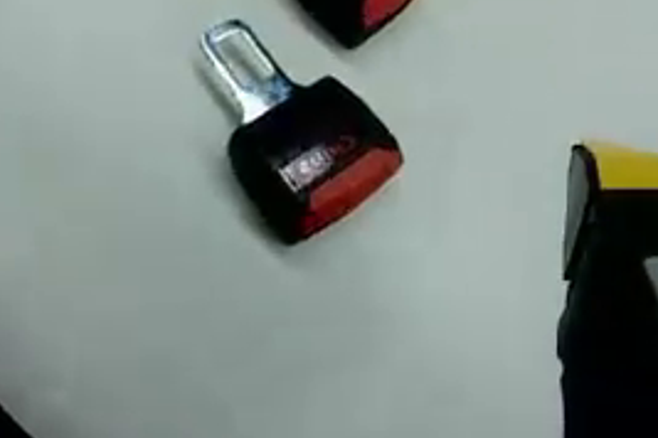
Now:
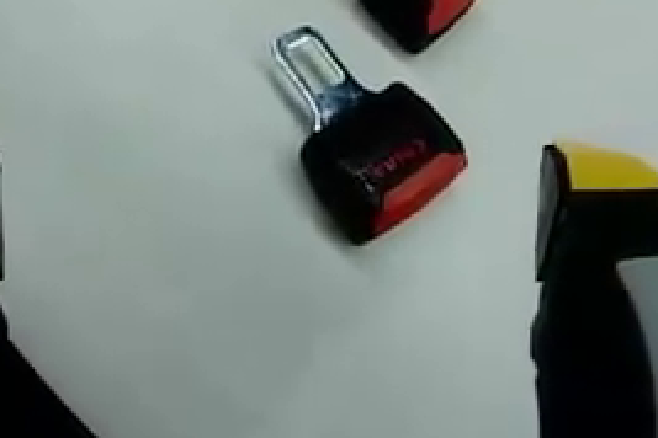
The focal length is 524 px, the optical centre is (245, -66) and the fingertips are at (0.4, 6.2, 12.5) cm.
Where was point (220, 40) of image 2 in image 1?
[154, 35]
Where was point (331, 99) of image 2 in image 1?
[259, 93]
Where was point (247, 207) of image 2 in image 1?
[179, 205]
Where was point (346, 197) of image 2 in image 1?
[275, 195]
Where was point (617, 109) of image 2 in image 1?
[578, 103]
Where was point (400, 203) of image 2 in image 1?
[329, 201]
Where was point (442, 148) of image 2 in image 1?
[375, 144]
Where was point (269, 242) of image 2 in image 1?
[201, 240]
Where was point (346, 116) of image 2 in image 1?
[274, 111]
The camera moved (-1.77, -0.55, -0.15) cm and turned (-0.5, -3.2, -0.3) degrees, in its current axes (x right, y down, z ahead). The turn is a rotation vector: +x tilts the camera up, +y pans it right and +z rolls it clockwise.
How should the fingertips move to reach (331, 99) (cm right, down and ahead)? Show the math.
In image 1: (259, 93)
Lens distortion: small
Without the rotation = (259, 93) rotated by (0.5, 3.2, 0.3) degrees = (287, 89)
Disparity in x = 287 - 331 = -44 px
Pixels from centre = 287 - 245 = 42 px
Depth = (focal length · move right - pixels from centre · move ahead) / disparity = (524 · (-1.77) - 42 · (-0.15)) / (-44) = (-927.48 - (-6.3)) / (-44) = -921.18 / (-44) = 20.9 cm
Right of the camera ≈ 3.6 cm
Down from the camera ≈ 6.9 cm
Offset = (right, down, depth) - fingertips = (3.6, 6.9, 20.9) - (0.4, 6.2, 12.5) = (3.2, 0.7, 8.4) cm
Between the fingers? no
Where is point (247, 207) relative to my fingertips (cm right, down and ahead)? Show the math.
In image 1: (179, 205)
Lens distortion: too large to triangulate
Depth ≈ 18.0 cm
Right of the camera ≈ 0.1 cm
Down from the camera ≈ 10.4 cm
Offset = (right, down, depth) - fingertips = (0.1, 10.4, 18.0) - (0.4, 6.2, 12.5) = (-0.3, 4.2, 5.5) cm
Between the fingers? no
